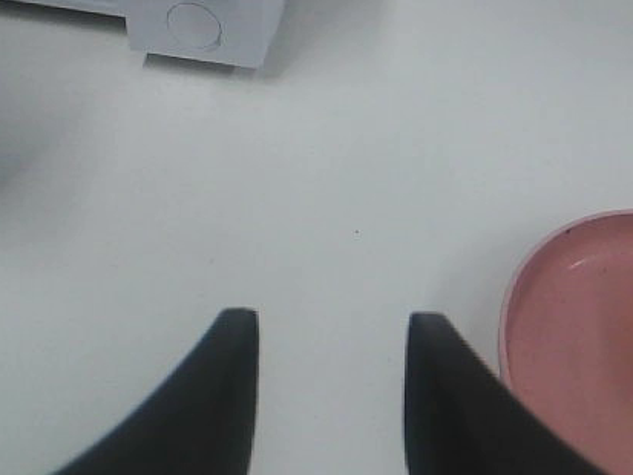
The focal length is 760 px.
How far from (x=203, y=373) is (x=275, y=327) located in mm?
304

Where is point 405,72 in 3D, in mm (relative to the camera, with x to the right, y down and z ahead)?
(63, -117, 533)

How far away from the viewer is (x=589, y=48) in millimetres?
559

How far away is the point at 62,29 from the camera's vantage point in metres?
0.544

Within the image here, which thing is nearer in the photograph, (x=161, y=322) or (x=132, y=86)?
(x=161, y=322)

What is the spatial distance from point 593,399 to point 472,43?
285 millimetres

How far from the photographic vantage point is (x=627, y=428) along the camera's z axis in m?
0.370

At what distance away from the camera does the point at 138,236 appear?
43.2cm

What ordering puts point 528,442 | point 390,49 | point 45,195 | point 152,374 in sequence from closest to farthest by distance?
point 528,442 → point 152,374 → point 45,195 → point 390,49

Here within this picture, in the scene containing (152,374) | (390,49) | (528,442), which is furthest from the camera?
(390,49)

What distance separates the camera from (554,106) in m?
0.518

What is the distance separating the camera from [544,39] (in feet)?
1.848

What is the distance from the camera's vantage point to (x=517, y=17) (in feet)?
1.902

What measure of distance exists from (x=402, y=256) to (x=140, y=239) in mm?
147

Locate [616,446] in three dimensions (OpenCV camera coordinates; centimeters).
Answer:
(3.1, 2.1, 8.0)

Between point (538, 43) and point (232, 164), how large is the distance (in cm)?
25.6

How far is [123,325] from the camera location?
396 millimetres

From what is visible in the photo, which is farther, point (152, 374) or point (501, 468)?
point (152, 374)

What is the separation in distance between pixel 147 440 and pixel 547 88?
0.495m

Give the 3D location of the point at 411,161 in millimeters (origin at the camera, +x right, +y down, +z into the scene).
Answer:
(60, -48, 479)

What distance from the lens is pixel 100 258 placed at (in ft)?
1.385

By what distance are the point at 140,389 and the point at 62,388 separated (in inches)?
1.43

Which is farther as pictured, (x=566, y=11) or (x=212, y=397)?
(x=566, y=11)
